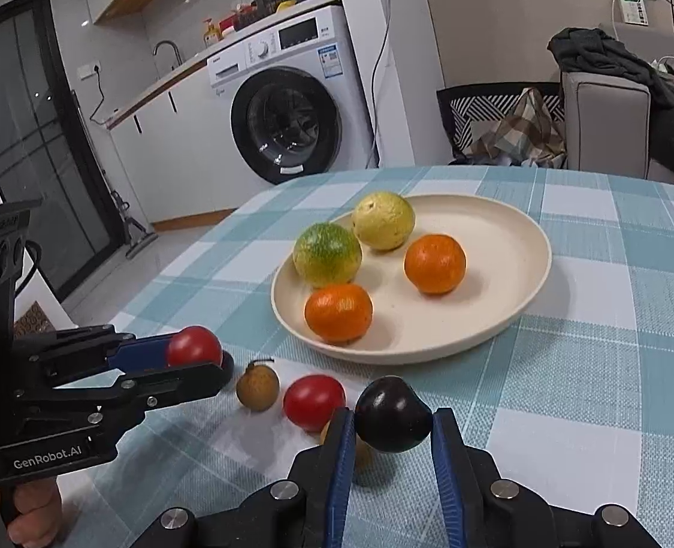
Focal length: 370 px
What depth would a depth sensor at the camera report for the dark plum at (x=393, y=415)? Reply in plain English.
The z-distance from the camera to the dark plum at (x=393, y=415) is 10.8 centimeters.
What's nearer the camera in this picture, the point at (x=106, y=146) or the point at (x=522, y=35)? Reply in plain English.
Comparing the point at (x=106, y=146) and the point at (x=522, y=35), the smaller distance from the camera belongs to the point at (x=522, y=35).
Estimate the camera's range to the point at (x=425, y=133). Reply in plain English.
The z-distance from the camera to the point at (x=425, y=133) is 125.9 centimeters.
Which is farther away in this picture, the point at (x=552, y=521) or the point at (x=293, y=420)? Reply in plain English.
Comparing how far the point at (x=552, y=521) and the point at (x=293, y=420) are from the camera, the farther is the point at (x=293, y=420).
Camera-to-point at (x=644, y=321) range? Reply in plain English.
The range from the camera to the point at (x=644, y=321) is 16.5 centimeters.
